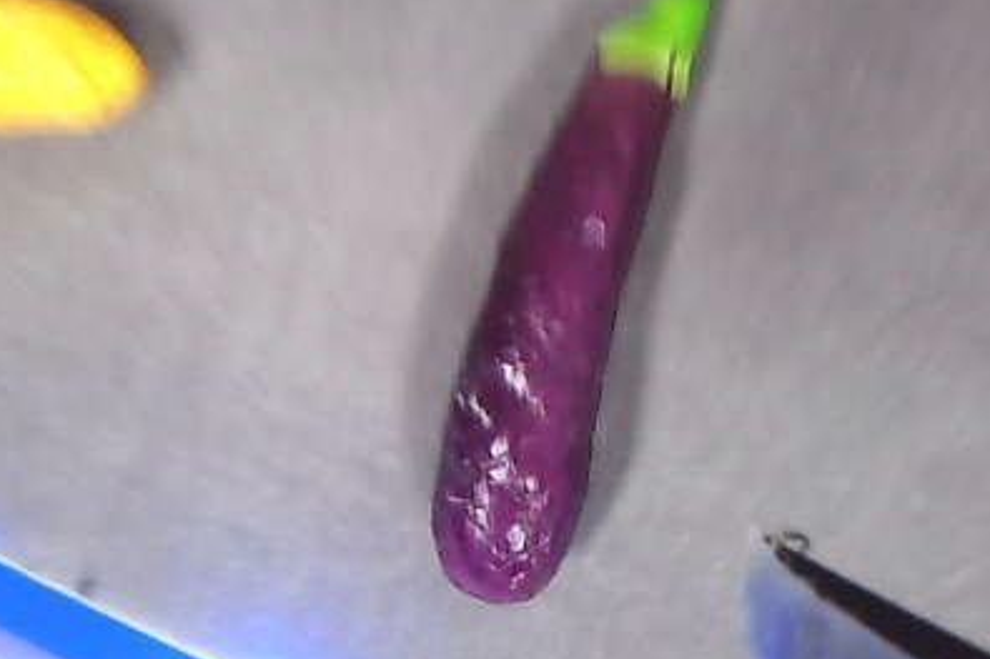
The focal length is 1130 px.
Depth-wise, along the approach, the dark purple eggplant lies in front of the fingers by 0.166m.
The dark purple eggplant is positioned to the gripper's right.
